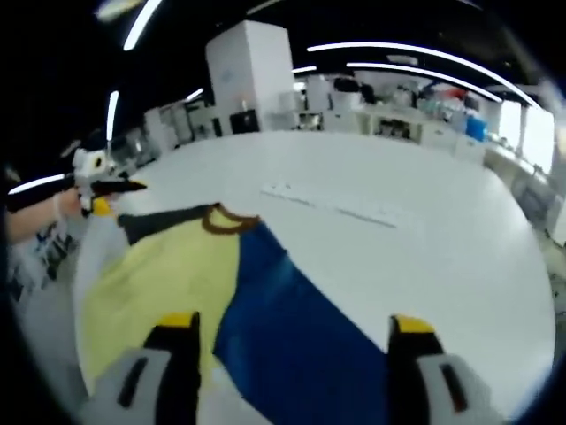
Prompt: which is deeper the spot at pixel (380, 316) or the spot at pixel (300, 110)
Response: The spot at pixel (300, 110)

Prompt: Is the spot at pixel (172, 136) less than 300 centimetres out from the lens? Return a boolean.
Response: False

Prompt: For the spot at pixel (286, 195) and the spot at pixel (187, 159), whose distance to the camera is larger?
Response: The spot at pixel (187, 159)

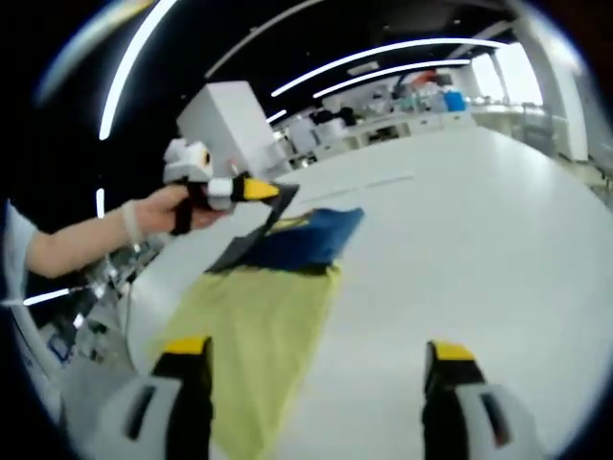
Prompt: which is deeper the spot at pixel (215, 276) or the spot at pixel (213, 122)
Response: The spot at pixel (213, 122)

Prompt: Is the spot at pixel (247, 264) less than 68 centimetres out from the lens? Return a boolean.
Response: True

Prompt: For the spot at pixel (268, 84) and the spot at pixel (295, 365), whose distance to the camera is larger?
Response: The spot at pixel (268, 84)

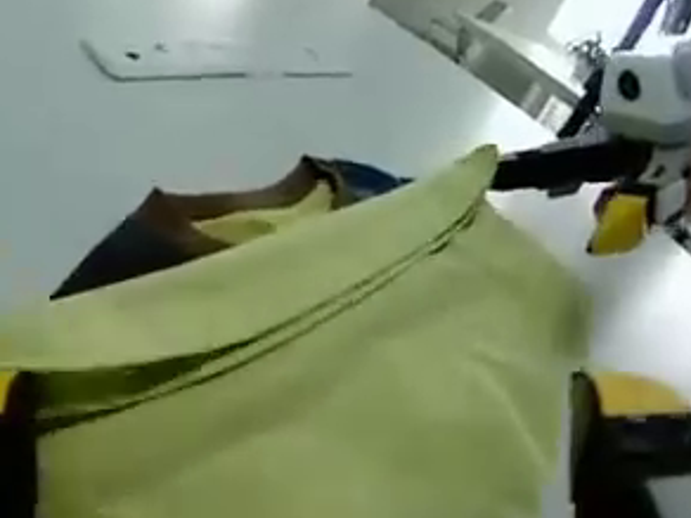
Prompt: which is deeper the spot at pixel (543, 339) or the spot at pixel (181, 353)
Response: The spot at pixel (543, 339)

Prompt: Is the spot at pixel (382, 460) less than 37 centimetres out from the lens? Return a boolean.
Response: True

Prompt: For the spot at pixel (372, 86) and the spot at pixel (318, 185), whose distance to the camera is larger?
Response: The spot at pixel (372, 86)

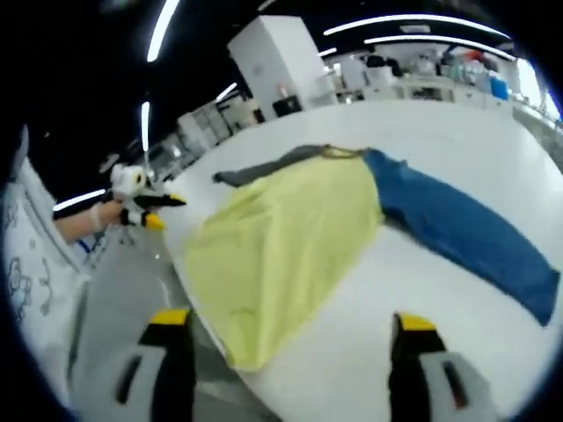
Prompt: which is deeper the spot at pixel (373, 165) or the spot at pixel (302, 325)
Response: The spot at pixel (373, 165)

Prompt: Is the spot at pixel (296, 154) less than 60 centimetres out from the lens? Return a boolean.
Response: True

Prompt: For the spot at pixel (298, 91) and the spot at pixel (367, 135), whose distance to the camera is larger?
Response: The spot at pixel (298, 91)

